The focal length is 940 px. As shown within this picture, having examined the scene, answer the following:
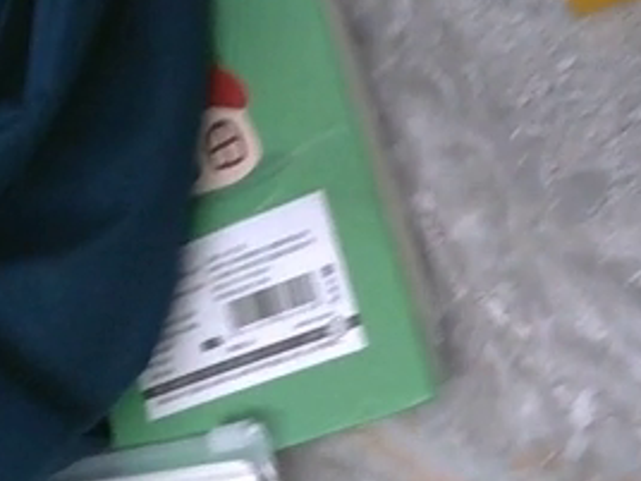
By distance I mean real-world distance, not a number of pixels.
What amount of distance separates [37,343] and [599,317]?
0.434 feet

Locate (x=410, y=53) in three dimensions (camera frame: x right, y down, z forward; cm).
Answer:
(2.4, -4.9, 24.6)

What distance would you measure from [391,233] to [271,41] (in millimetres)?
60

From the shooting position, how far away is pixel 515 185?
0.750ft

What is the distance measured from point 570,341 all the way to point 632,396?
0.063ft

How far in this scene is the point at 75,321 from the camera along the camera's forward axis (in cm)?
22.7

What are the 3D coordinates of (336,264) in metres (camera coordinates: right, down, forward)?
(0.004, 0.006, 0.230)

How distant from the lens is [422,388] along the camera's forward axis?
21.7 centimetres

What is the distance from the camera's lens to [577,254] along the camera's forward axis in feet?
0.72

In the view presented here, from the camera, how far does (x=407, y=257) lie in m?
0.23

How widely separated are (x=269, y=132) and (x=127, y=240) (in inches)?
1.75

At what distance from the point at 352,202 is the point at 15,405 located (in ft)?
0.30

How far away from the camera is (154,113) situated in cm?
24.2

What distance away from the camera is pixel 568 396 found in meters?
0.21

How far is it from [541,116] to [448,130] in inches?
0.95

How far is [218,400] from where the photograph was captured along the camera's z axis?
240 millimetres

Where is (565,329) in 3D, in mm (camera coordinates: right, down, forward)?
(58, 21, 218)

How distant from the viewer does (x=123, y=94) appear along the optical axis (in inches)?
9.54
